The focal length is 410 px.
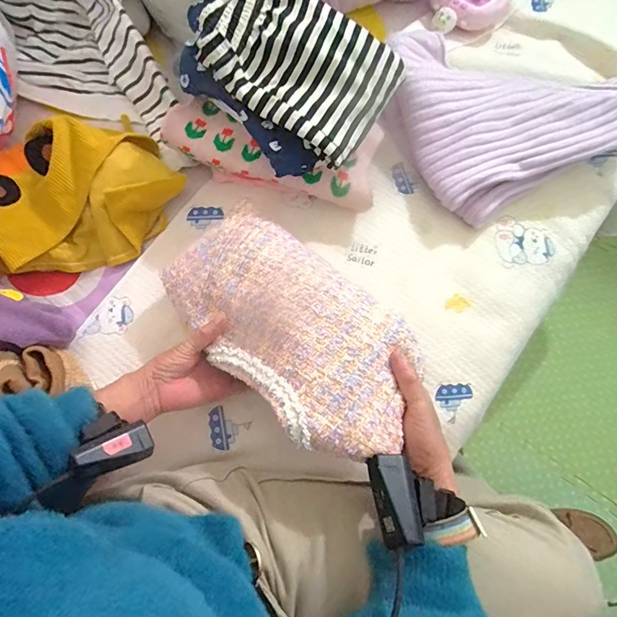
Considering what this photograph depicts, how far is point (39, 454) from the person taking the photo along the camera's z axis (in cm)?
32.8

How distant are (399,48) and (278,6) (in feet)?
0.606

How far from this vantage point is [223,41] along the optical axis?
0.432 meters

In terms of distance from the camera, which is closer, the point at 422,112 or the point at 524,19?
the point at 422,112

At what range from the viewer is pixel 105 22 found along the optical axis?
554 millimetres

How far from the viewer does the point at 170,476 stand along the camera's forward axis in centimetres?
41.8

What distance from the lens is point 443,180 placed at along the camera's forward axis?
1.750 feet

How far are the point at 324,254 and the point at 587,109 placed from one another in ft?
1.248

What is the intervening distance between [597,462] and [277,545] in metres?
0.905

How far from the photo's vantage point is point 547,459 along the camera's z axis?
0.987 m

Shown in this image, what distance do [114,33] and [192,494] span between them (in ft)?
1.974

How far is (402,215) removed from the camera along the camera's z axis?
1.865ft

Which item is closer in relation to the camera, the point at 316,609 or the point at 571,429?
the point at 316,609

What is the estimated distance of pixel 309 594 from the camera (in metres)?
0.369

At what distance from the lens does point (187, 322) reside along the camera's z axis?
0.471 meters

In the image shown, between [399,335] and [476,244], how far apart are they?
0.235 meters

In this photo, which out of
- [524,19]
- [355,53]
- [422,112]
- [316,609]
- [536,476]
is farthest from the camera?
[536,476]

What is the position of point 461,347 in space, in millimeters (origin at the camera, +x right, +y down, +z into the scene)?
(197, 51, 546)

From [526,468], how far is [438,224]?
716mm

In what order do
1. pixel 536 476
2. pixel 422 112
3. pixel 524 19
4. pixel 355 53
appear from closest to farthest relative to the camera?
pixel 355 53 < pixel 422 112 < pixel 524 19 < pixel 536 476

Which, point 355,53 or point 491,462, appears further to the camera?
point 491,462

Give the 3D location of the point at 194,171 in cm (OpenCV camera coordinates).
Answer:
(-16.2, -19.4, 56.9)

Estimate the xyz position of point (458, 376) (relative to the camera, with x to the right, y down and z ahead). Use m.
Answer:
(0.192, 0.087, 0.544)
